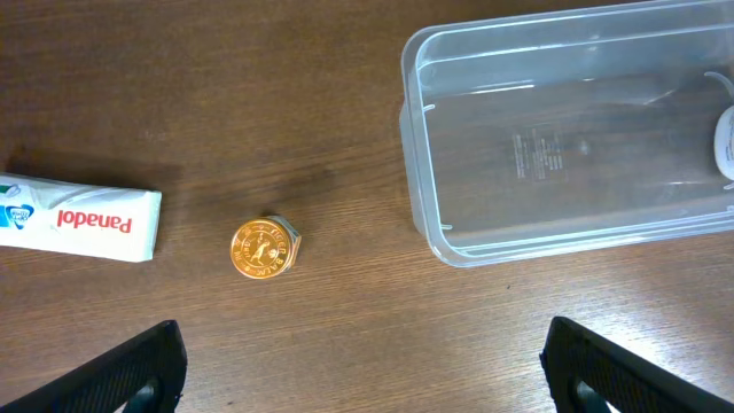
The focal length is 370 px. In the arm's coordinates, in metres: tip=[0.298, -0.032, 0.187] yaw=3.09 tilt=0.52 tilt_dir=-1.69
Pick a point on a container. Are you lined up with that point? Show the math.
Container: pixel (564, 107)
Going straight down, the gripper lands at: (356, 267)
Offset right in the image ~ 0.171 m
Offset up in the image ~ 0.133 m
Image right, in the arm's axes = (cos(yaw), sin(yaw)) = (cos(3.09), sin(3.09)) = (-0.999, 0.052)
Image up, in the arm's axes = (-sin(yaw), cos(yaw)) = (-0.052, -0.999)
Move = offset right * image right + offset up * image up = 0.171 * (-0.999, 0.052) + 0.133 * (-0.052, -0.999) = (-0.178, -0.124) m
Target = tip + move = (0.298, -0.032) + (-0.178, -0.124) = (0.120, -0.156) m
Length of the move = sqrt((-0.178)**2 + (-0.124)**2) = 0.217 m
Lined up (within 0.02 m)? 0.217 >= 0.02, so no
